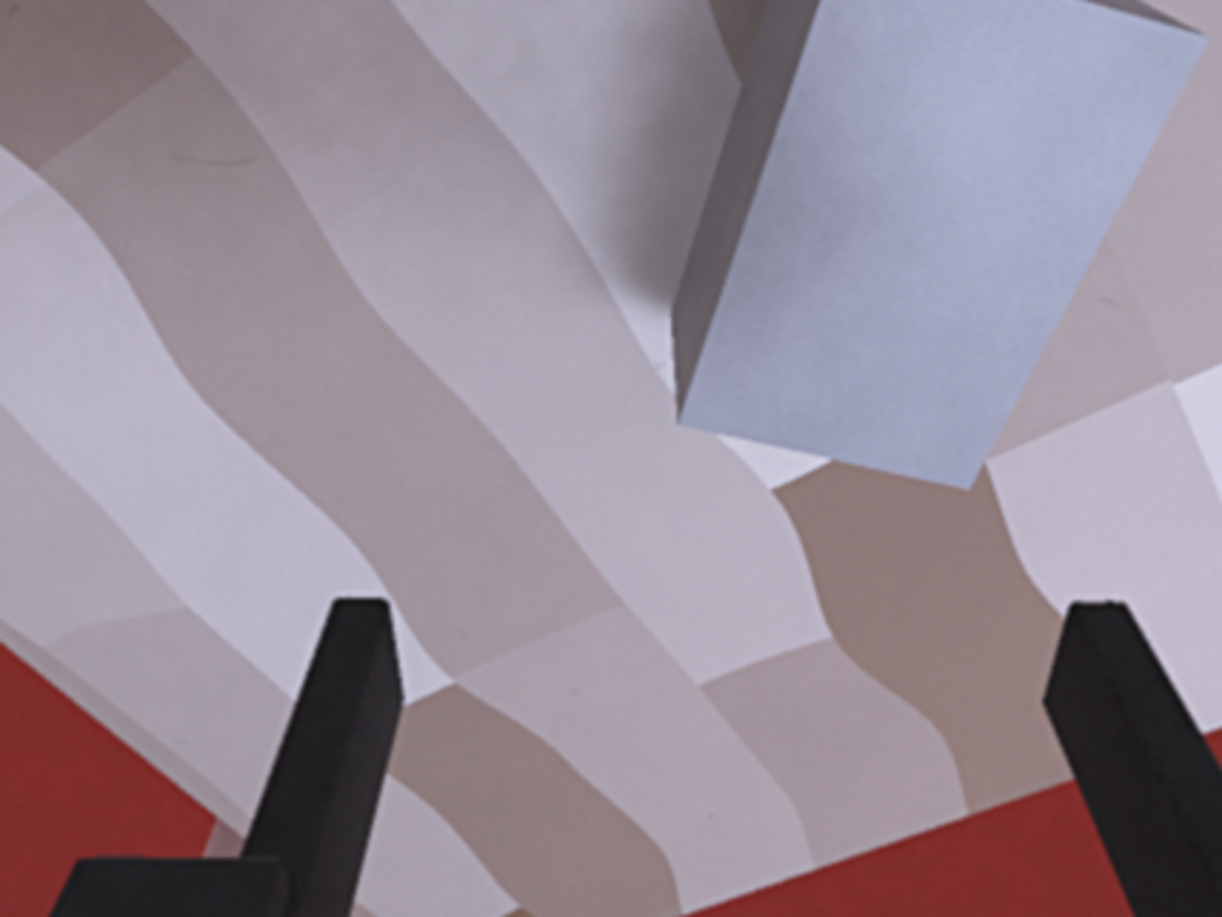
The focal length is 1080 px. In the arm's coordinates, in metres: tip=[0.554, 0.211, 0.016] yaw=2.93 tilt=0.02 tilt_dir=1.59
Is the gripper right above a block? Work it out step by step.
Block: pixel (912, 192)
Where the gripper would land: (684, 251)
Gap right in the picture ≈ 0.033 m
Gap up in the picture ≈ 0.029 m
Picture right, in the arm's axes = (cos(yaw), sin(yaw)) = (cos(2.93), sin(2.93)) = (-0.978, 0.210)
Picture up, in the arm's axes = (-sin(yaw), cos(yaw)) = (-0.210, -0.978)
Move = gap right × picture right + gap up × picture up = 0.033 × (-0.978, 0.210) + 0.029 × (-0.210, -0.978) = (-0.038, -0.021) m
Goal = tip + move = (0.554, 0.211) + (-0.038, -0.021) = (0.516, 0.190) m
Distance to move = √((-0.038)² + (-0.021)²) = 0.043 m
Lined up (within 0.02 m)? 0.043 ≥ 0.02, so no
